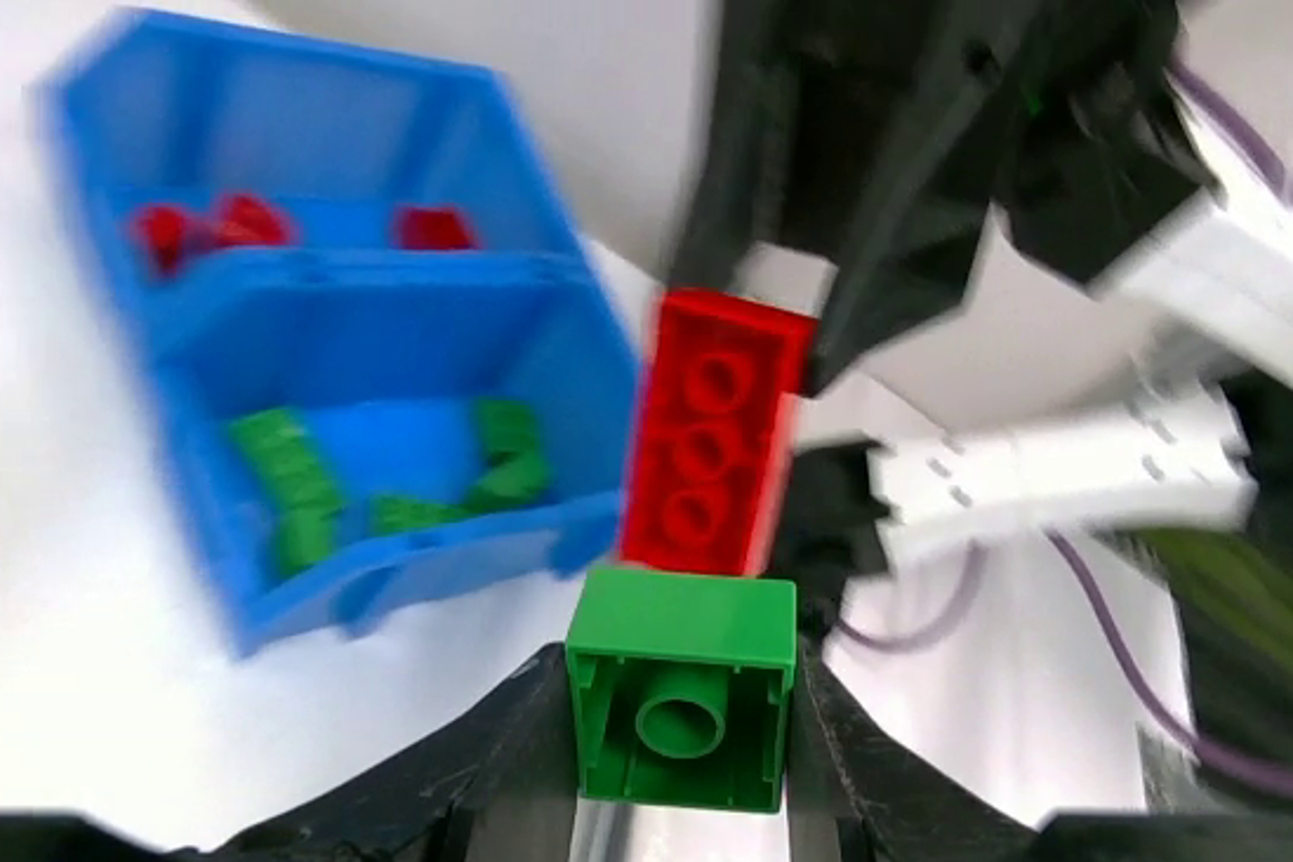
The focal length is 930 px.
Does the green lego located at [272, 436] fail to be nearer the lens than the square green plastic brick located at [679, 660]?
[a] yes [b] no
[a] yes
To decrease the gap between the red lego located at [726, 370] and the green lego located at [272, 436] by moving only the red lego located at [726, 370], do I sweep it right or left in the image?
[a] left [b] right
[a] left
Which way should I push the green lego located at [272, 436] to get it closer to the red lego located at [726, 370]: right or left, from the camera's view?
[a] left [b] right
[b] right
